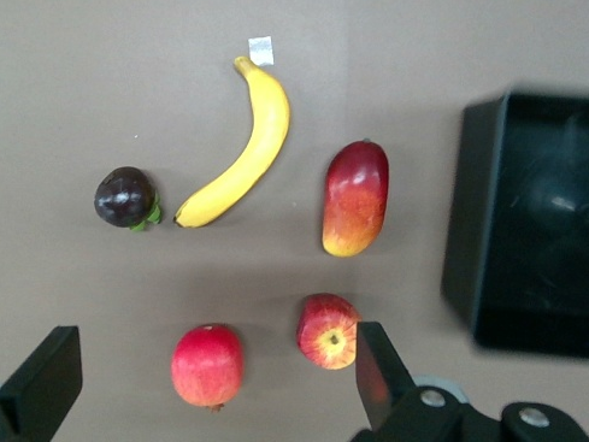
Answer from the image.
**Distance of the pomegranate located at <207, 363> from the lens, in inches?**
Looks like 18 in.

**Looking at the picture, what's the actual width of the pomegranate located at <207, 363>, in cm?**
I'd say 8 cm.

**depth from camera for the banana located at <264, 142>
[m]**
The banana located at <264, 142> sits about 0.47 m away.

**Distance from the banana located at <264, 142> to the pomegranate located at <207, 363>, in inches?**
They're about 9 in apart.

